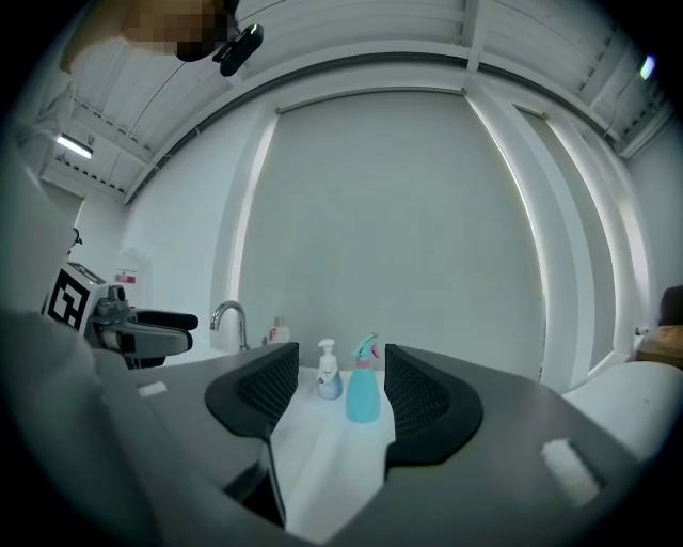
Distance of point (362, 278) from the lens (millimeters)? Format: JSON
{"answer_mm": 623}

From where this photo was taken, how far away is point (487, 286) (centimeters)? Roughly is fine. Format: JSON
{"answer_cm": 52}

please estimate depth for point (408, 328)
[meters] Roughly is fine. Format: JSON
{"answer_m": 0.56}

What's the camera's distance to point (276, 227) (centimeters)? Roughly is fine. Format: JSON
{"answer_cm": 75}

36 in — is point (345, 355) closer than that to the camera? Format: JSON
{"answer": true}

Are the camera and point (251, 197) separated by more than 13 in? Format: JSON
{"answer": true}

